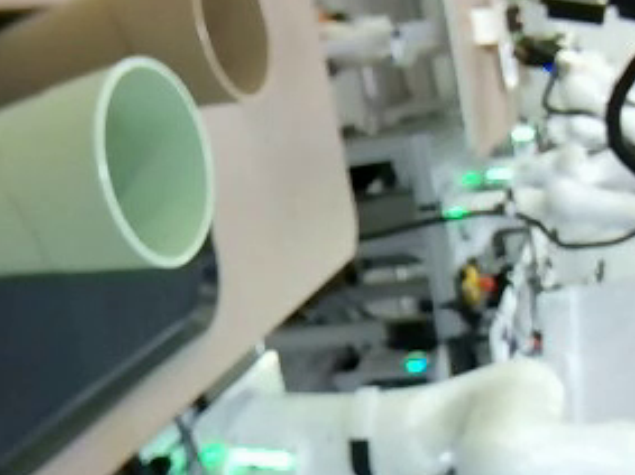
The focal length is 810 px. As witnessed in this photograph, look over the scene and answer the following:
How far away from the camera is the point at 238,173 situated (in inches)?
29.98

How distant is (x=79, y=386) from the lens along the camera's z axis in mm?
502

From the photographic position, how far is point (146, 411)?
1.864ft

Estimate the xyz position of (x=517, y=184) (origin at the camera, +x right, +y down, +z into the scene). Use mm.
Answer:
(603, -167, 2422)

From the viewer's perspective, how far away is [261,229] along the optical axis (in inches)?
31.03

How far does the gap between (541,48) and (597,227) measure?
0.544 meters

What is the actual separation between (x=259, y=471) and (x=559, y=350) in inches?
66.60

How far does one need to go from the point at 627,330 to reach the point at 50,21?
230.7 cm

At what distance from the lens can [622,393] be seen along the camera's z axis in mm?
2324

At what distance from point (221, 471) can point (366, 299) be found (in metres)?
1.878

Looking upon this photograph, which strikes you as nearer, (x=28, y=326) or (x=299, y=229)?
(x=28, y=326)

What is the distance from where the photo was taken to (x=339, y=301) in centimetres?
280.2

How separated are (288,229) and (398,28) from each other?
61.20 inches

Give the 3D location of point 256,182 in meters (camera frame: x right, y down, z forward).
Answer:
(-0.059, -0.054, 0.795)

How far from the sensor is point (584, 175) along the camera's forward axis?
235.6 centimetres

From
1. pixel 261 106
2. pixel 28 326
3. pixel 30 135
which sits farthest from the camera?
pixel 261 106

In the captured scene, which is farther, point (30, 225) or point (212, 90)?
point (212, 90)

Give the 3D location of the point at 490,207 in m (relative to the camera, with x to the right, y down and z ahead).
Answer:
(0.476, -0.089, 2.222)

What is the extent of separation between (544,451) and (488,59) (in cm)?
190.8

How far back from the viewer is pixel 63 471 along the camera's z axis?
1.562 feet

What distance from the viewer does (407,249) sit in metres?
2.313

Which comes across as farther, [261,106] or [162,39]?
[261,106]

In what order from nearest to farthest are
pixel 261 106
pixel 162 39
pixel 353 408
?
pixel 162 39
pixel 261 106
pixel 353 408
